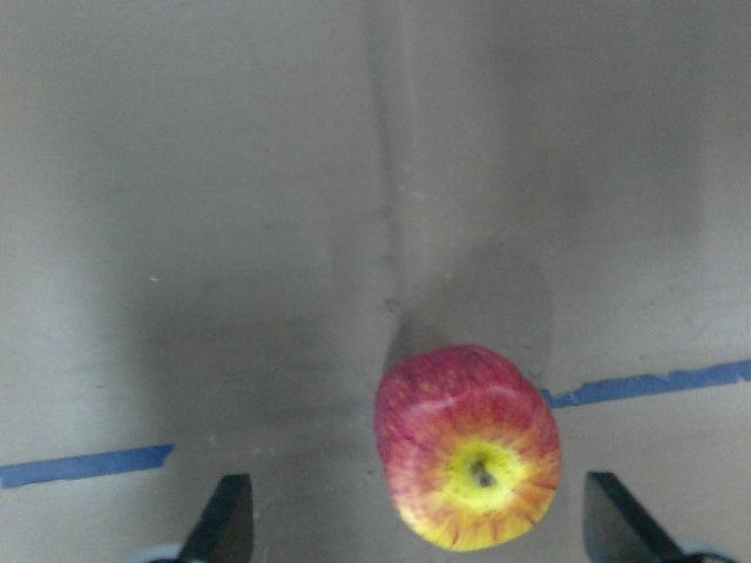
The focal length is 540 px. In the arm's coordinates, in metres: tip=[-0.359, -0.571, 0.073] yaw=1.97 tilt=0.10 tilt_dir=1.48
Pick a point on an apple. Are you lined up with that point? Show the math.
Apple: pixel (467, 431)
Going straight down, the gripper lands at: (408, 443)
Offset right in the image ≈ 0.019 m
Offset up in the image ≈ 0.005 m
Image right, in the arm's axes = (cos(yaw), sin(yaw)) = (cos(1.97), sin(1.97)) = (-0.389, 0.921)
Image up, in the arm's axes = (-sin(yaw), cos(yaw)) = (-0.921, -0.389)
Move = offset right · image right + offset up · image up = 0.019 · (-0.389, 0.921) + 0.005 · (-0.921, -0.389) = (-0.012, 0.016) m
New position = tip + move = (-0.359, -0.571) + (-0.012, 0.016) = (-0.371, -0.555) m
Length of the move = √((-0.012)² + 0.016²) = 0.02000 m
Lined up (within 0.02 m)? 0.02000 ≥ 0.02, so no
